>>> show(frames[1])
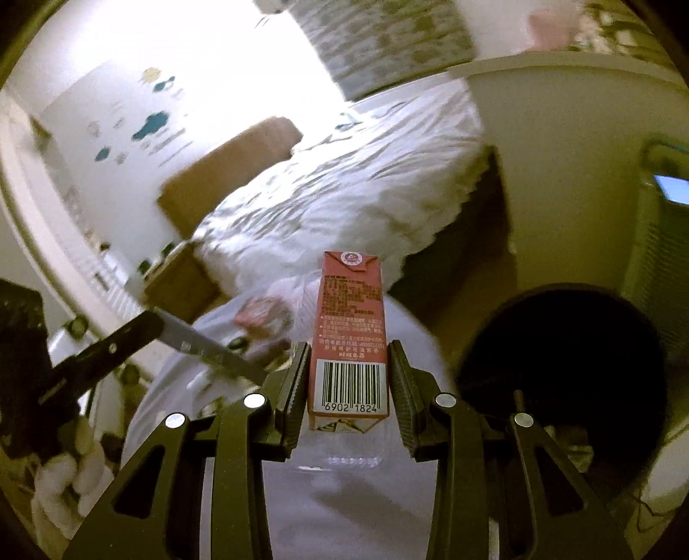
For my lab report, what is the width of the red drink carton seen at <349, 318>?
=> Approx. 3.3 cm
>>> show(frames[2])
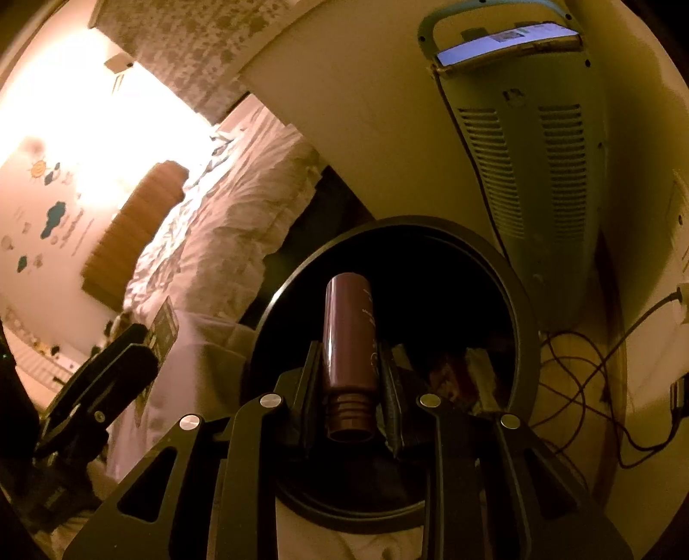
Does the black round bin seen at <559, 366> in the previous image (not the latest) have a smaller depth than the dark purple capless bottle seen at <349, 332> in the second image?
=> No
